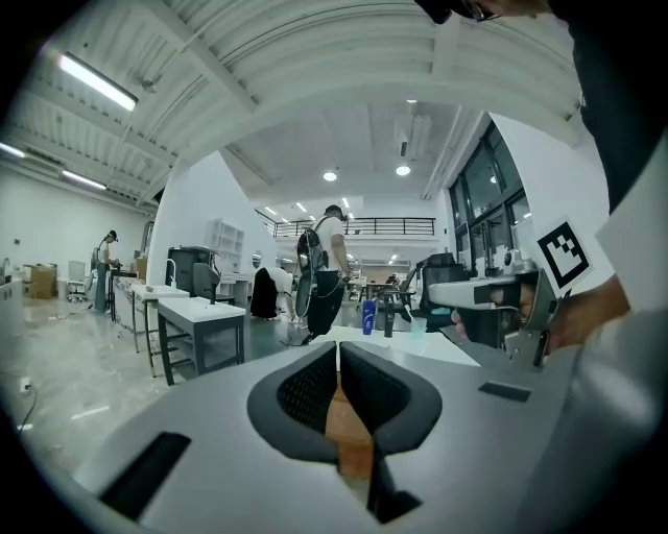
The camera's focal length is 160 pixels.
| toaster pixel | Not in view |
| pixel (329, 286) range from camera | 4.7 feet |
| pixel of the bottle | (368, 317) |
